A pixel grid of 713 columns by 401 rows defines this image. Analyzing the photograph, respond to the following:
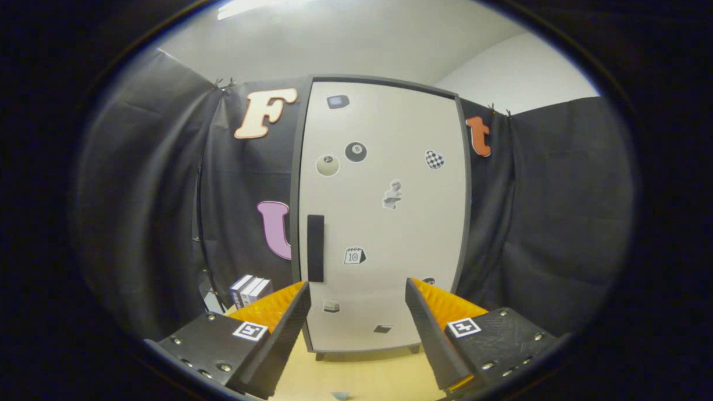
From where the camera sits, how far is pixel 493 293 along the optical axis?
832 mm

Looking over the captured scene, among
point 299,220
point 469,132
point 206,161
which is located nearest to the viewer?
point 299,220

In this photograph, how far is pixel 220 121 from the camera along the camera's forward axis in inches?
25.97

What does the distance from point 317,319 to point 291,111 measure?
812 mm

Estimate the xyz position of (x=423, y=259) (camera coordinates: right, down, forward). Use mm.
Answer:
(114, 114, 294)

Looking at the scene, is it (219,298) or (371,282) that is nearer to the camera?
(371,282)

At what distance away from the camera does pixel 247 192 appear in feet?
2.309

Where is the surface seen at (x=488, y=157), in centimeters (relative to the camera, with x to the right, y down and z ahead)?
(73.0, -28.4, 85.5)

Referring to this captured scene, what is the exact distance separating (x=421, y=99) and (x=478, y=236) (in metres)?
0.886

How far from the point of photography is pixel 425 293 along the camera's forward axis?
0.377 feet

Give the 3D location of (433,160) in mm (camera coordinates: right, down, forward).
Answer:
(127, -78, 293)

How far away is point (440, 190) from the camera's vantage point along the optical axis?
29.4 cm

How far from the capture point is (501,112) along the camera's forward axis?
87.3 cm

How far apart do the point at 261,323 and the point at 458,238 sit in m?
0.325

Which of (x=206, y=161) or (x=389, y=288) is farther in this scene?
(x=206, y=161)

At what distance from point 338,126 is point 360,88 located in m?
0.104

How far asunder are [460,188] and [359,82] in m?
0.287

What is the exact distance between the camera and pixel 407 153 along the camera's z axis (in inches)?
11.42

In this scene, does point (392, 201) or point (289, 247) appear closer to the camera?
point (392, 201)

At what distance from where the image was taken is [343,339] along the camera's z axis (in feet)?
0.958

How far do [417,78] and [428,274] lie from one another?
2.631m

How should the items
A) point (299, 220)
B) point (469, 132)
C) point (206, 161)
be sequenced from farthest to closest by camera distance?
point (469, 132)
point (206, 161)
point (299, 220)

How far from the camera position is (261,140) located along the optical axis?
2.243ft
